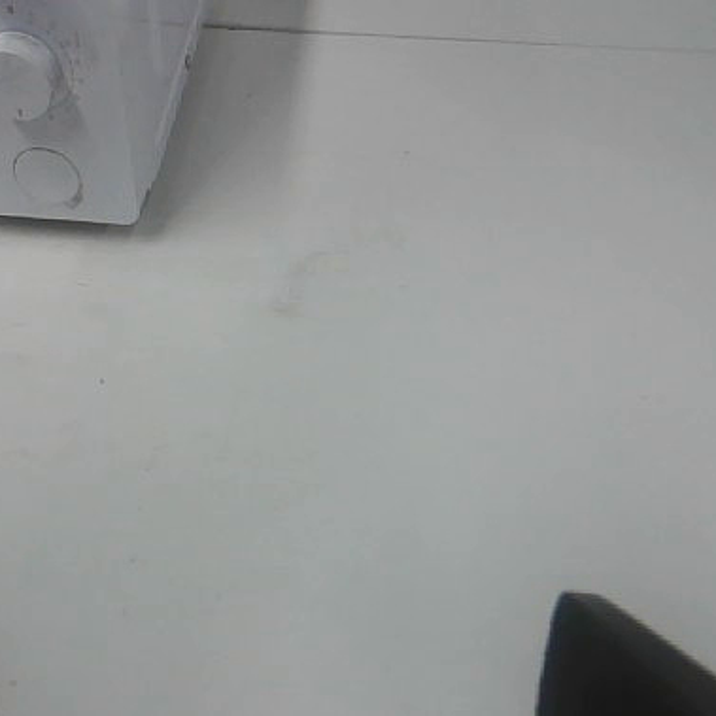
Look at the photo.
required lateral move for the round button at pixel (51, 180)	left
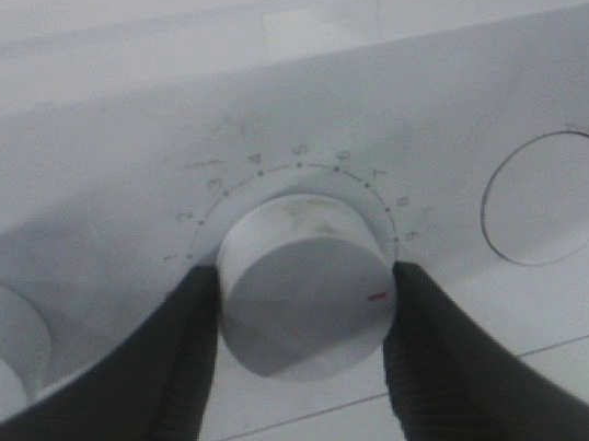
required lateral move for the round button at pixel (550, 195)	right
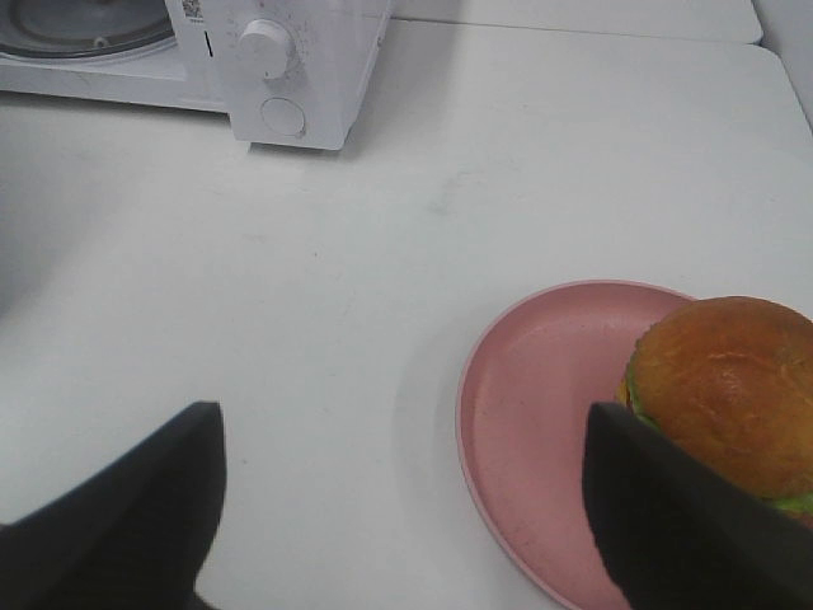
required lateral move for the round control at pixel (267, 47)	left
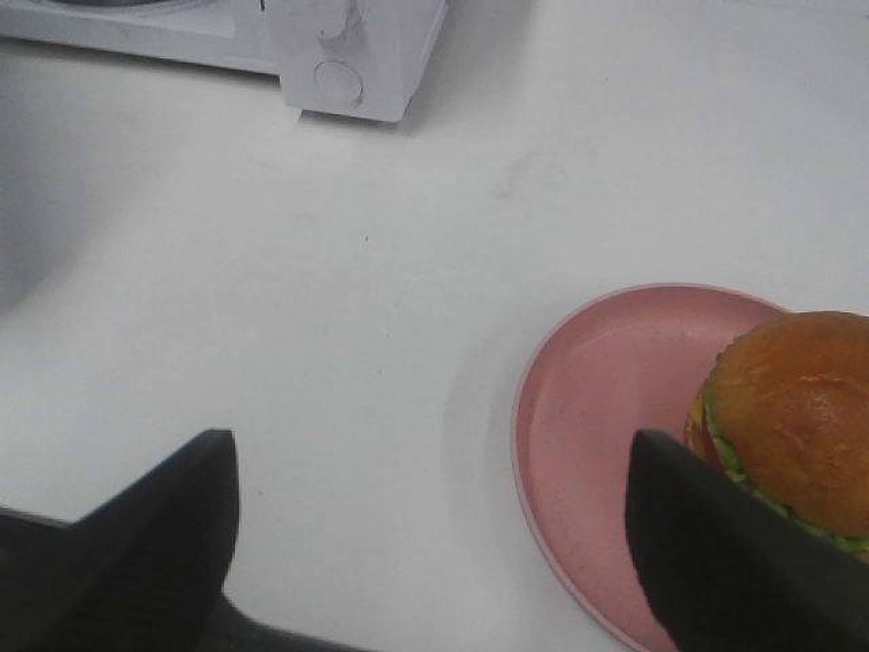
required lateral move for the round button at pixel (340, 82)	left
